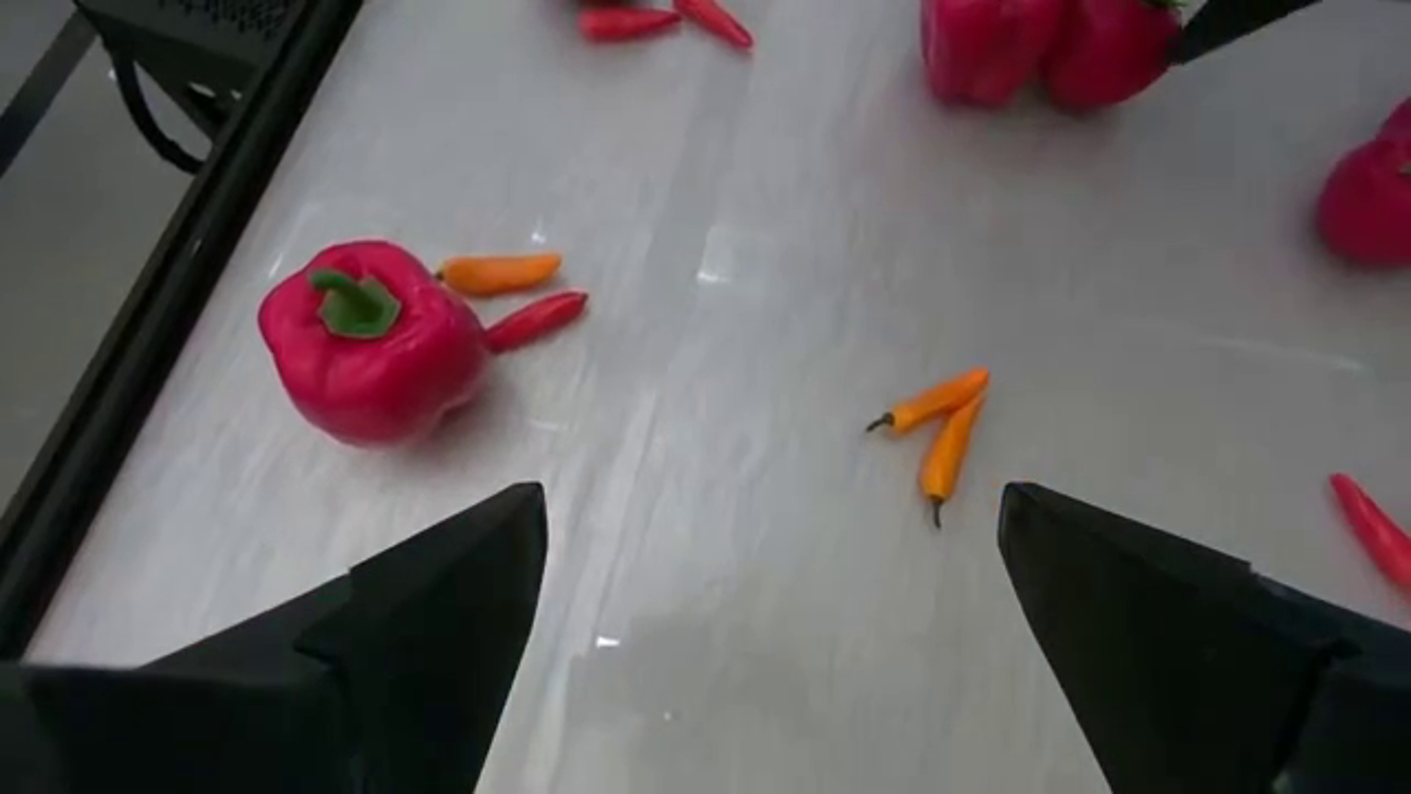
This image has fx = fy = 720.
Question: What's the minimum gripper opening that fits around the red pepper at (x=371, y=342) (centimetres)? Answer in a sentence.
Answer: The width of the red pepper at (x=371, y=342) is 6.5 cm.

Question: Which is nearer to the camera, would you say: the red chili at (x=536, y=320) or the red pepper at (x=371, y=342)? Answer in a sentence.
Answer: Depth-wise, of the red chili at (x=536, y=320) and the red pepper at (x=371, y=342), the nearer is the red pepper.

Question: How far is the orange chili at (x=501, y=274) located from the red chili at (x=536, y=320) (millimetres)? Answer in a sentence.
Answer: As the crow flies, the orange chili at (x=501, y=274) to the red chili at (x=536, y=320) is 30 mm.

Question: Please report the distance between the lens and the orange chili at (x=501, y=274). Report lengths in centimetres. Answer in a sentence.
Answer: The orange chili at (x=501, y=274) has a depth from the camera of 33.7 cm.

